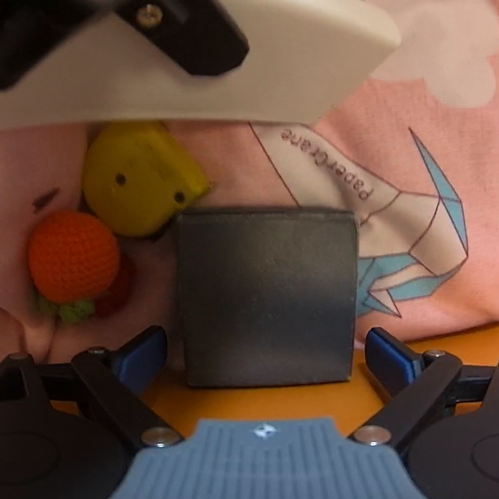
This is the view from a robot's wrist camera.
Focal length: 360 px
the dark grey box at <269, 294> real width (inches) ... 3
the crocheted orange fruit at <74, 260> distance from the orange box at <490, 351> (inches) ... 8
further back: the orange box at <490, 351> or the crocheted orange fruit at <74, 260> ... orange box
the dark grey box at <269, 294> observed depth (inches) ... 6
